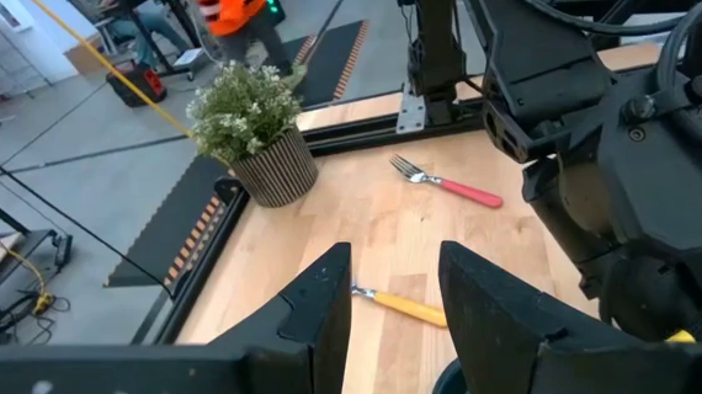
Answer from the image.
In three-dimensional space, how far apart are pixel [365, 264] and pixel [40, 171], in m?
4.489 m
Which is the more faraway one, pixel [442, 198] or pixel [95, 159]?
pixel [95, 159]
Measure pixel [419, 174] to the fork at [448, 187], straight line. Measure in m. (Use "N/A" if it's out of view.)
0.061 m
